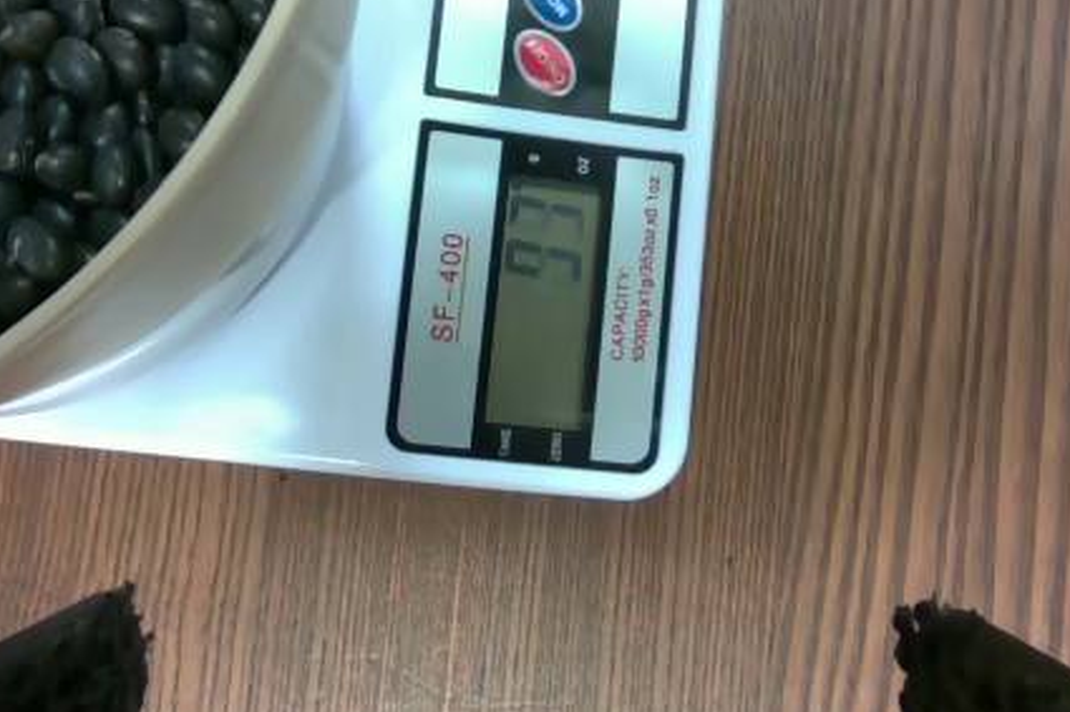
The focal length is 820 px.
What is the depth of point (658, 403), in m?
0.17
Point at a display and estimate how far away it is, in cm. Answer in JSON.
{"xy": [547, 290], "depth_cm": 16.7}
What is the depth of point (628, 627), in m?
0.18
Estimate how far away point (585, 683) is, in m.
0.18
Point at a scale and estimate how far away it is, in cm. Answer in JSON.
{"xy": [300, 413], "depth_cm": 16.2}
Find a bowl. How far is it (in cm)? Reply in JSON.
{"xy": [217, 177], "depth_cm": 9.0}
